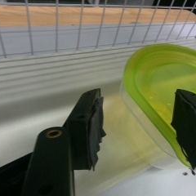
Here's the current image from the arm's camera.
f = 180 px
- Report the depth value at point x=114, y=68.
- Its depth is about 20.9 centimetres.
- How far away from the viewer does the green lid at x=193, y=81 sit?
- I'd say 13.4 centimetres.
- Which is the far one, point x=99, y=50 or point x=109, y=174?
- Point x=99, y=50 lies farther out.
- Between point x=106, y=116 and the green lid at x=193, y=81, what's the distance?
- They're about 8.1 centimetres apart.
